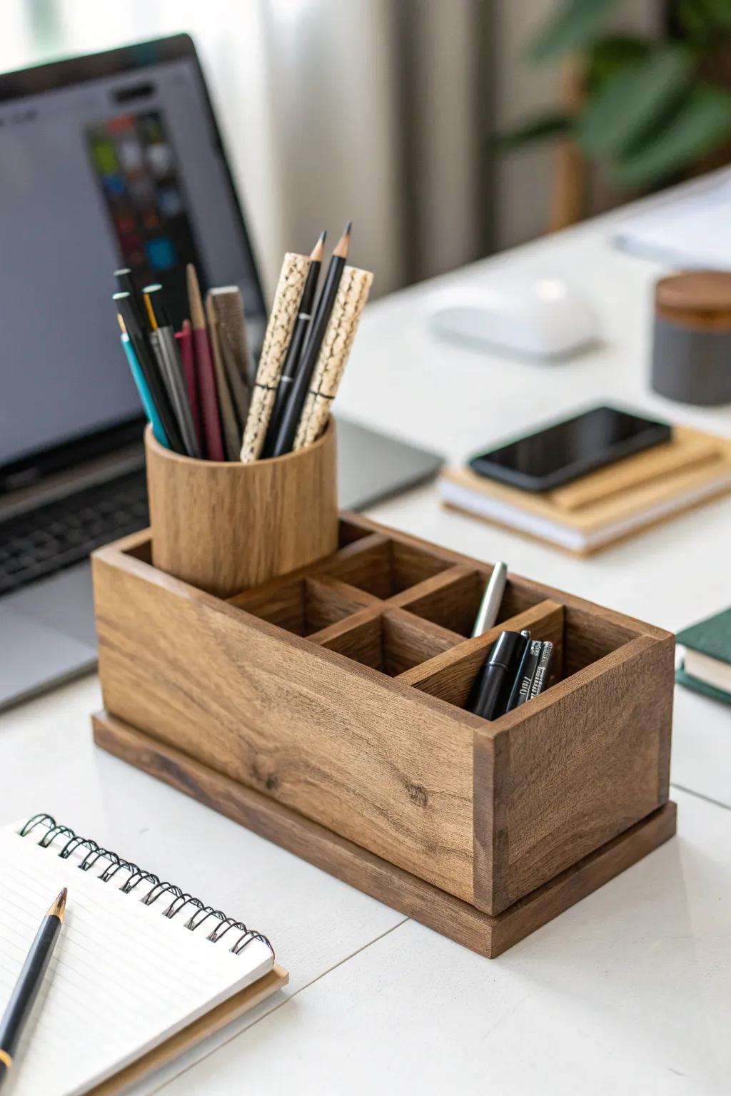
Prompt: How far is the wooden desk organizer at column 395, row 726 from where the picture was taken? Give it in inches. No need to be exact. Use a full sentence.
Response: The distance from the camera to the wooden desk organizer at column 395, row 726 is 34 inches.

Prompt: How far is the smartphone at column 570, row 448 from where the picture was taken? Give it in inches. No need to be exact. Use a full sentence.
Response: The distance from the camera to the smartphone at column 570, row 448 is 49 inches.

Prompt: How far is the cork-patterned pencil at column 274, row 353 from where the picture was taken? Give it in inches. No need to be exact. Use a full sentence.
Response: The distance from the camera to the cork-patterned pencil at column 274, row 353 is 38 inches.

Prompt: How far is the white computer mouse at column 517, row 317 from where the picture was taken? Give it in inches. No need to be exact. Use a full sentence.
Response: The distance from the camera to the white computer mouse at column 517, row 317 is 57 inches.

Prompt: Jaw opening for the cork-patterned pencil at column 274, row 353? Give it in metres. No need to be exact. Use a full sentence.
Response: The cork-patterned pencil at column 274, row 353 is approximately 0.01 metres in width.

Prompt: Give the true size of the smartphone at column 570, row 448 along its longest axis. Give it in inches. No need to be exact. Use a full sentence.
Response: At its longest, the smartphone at column 570, row 448 measures roughly 5 inches.

